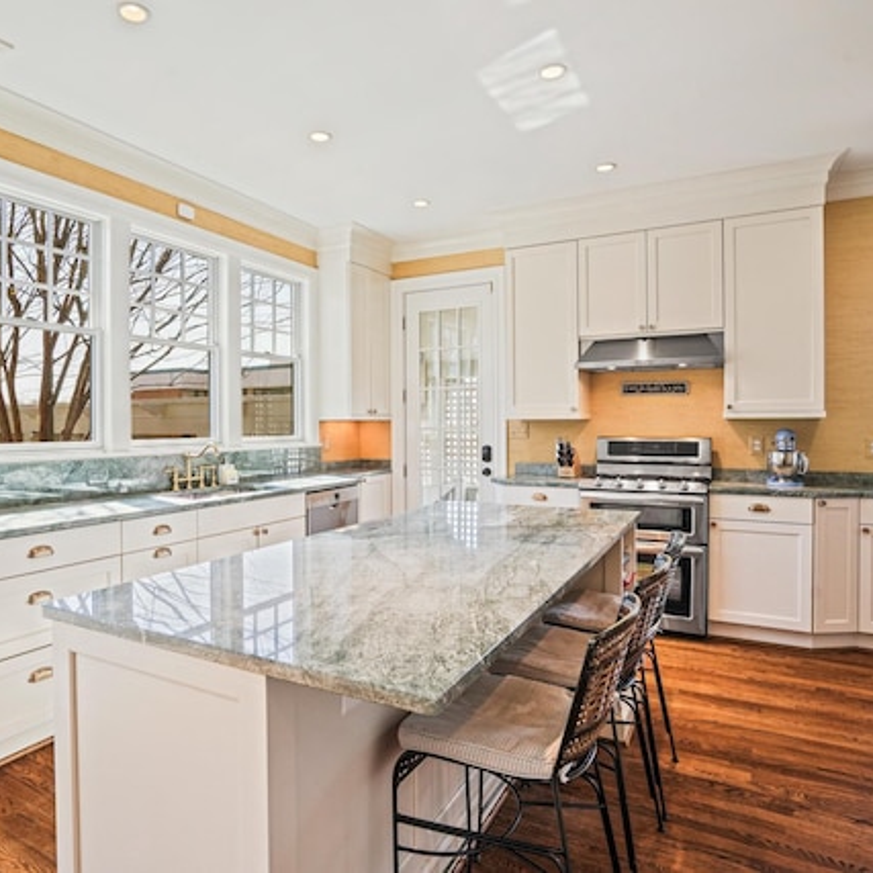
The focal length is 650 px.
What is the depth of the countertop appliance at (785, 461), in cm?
406.6
